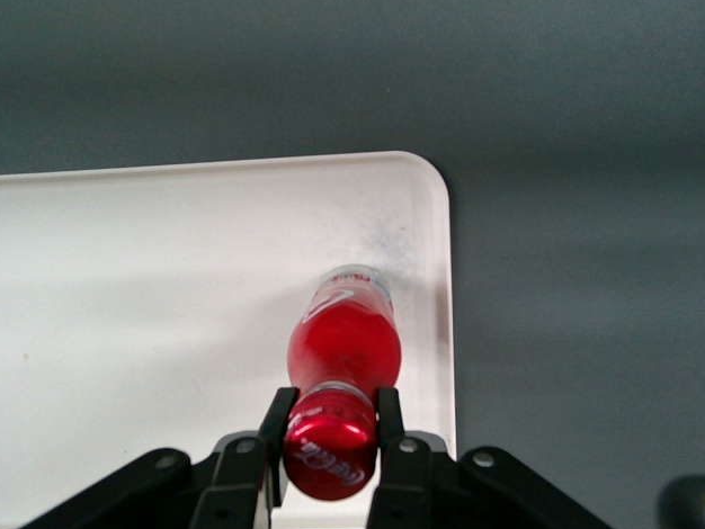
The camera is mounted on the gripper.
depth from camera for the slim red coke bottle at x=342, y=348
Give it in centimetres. 16.4 centimetres
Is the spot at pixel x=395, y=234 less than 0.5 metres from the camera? Yep
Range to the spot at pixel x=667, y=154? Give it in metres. 0.282 metres
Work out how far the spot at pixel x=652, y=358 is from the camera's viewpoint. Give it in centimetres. 29.8 centimetres
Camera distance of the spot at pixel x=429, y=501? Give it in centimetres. 8.4 centimetres
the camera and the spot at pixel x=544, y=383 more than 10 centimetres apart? Yep
